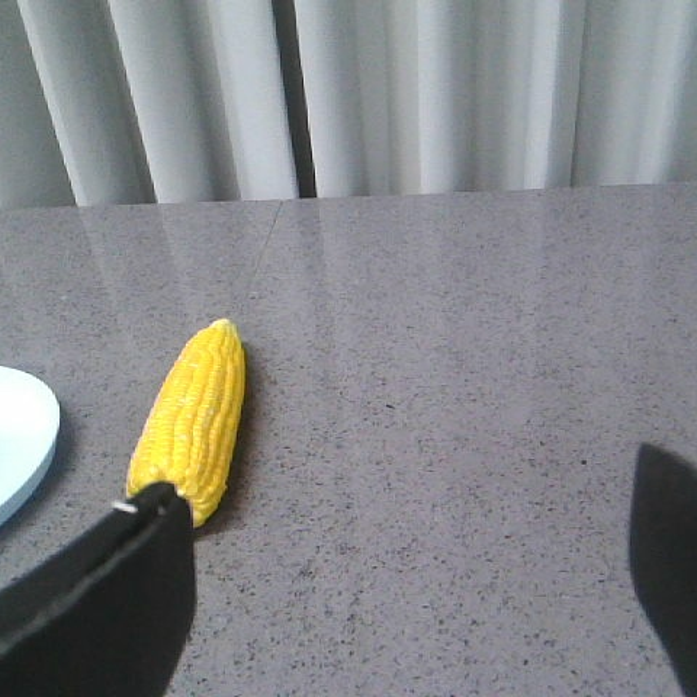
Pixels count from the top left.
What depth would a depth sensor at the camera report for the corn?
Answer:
37.1 cm
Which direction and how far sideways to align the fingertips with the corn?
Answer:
left 11.7 cm
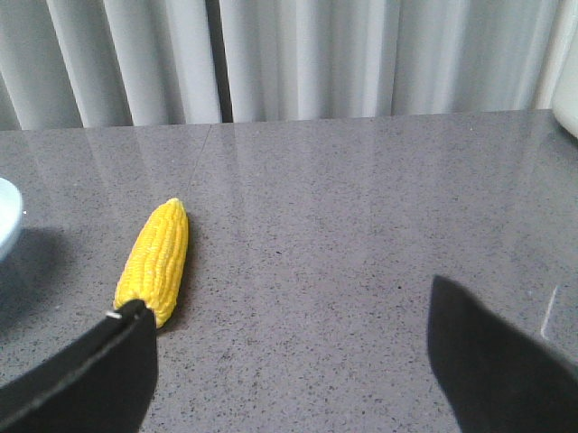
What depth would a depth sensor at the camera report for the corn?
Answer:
36.9 cm
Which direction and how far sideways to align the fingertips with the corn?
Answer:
left 11.6 cm
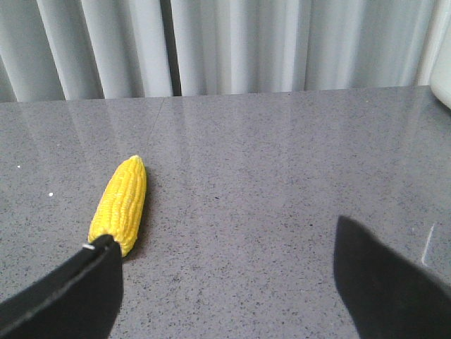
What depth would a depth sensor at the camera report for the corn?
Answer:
36.7 cm
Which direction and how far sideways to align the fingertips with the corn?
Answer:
left 11.7 cm
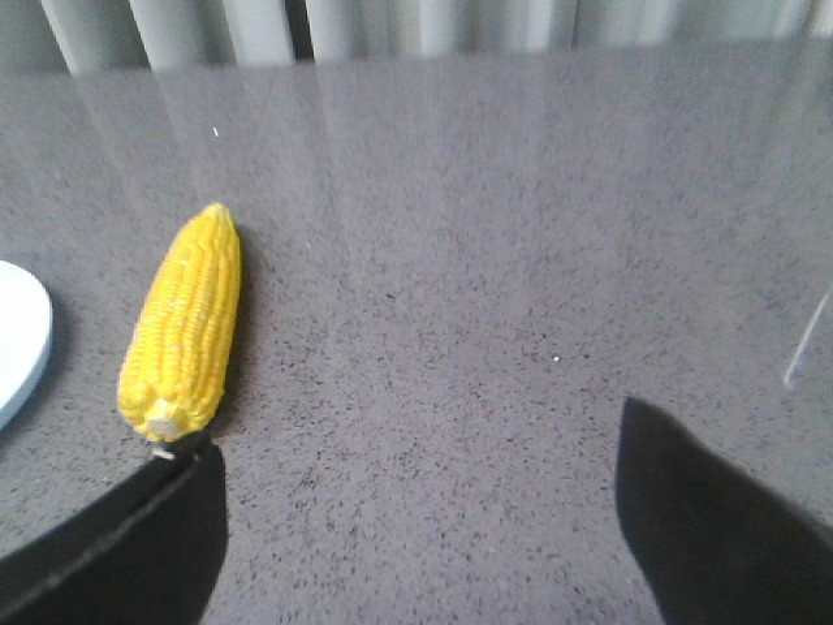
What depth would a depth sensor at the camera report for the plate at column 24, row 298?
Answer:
40.3 cm
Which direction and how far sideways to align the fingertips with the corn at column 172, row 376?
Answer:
left 12.1 cm
